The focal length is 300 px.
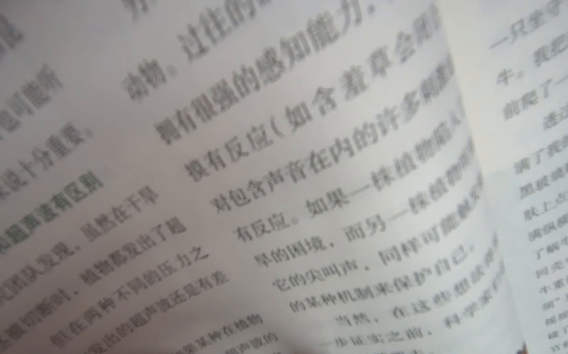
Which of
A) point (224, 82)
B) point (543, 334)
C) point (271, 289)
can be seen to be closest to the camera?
point (224, 82)

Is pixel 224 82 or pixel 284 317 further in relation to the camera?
pixel 284 317

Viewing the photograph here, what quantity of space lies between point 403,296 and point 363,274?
1.3 cm

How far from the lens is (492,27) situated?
73mm

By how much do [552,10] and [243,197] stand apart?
8.1 cm

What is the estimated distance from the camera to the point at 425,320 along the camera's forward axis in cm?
8.2

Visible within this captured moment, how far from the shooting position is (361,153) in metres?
0.063

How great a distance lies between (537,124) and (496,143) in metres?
0.012

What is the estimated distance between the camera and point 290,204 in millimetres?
69

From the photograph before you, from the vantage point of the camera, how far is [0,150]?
59mm

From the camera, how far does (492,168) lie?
0.277ft

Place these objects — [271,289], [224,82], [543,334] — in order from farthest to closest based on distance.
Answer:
[543,334]
[271,289]
[224,82]

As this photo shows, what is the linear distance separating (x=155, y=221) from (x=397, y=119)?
0.057 metres

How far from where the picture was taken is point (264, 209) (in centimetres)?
7.0

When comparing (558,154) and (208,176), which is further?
(558,154)

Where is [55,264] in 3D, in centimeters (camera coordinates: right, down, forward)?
(-5.5, 2.0, 6.9)

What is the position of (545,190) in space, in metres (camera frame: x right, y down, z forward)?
(0.076, 0.004, 0.091)

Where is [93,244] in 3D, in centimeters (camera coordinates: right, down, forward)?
(-4.5, 1.5, 7.0)

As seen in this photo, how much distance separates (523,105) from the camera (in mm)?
81

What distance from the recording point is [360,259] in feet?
0.245

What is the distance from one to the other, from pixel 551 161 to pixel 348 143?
6.7 centimetres
